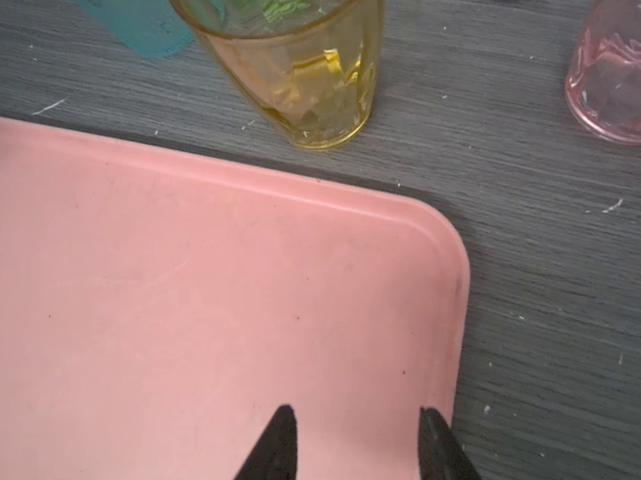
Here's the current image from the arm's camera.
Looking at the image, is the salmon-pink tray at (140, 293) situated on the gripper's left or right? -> That's left.
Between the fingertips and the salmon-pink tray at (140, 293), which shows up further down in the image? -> In the image, the fingertips appear further down.
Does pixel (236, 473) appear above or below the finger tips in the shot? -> Pixel (236, 473) appears below the finger tips in the shot.
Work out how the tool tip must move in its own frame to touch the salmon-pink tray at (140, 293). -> Move the gripper 11.4 cm to the left, 3.0 cm down and 9.2 cm forward.
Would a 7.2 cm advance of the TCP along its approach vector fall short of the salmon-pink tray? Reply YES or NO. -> YES
